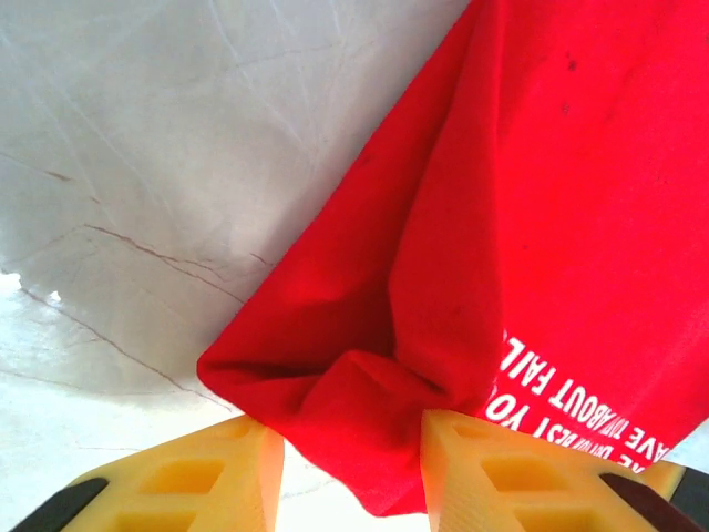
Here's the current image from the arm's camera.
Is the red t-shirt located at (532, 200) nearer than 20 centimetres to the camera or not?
Yes
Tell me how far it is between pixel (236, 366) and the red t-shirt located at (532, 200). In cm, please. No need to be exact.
7 centimetres
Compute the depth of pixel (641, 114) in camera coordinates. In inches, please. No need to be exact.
4 inches
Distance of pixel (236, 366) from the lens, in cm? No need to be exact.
9 centimetres
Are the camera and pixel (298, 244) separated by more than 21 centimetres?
No
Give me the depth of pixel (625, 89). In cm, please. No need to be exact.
9 centimetres
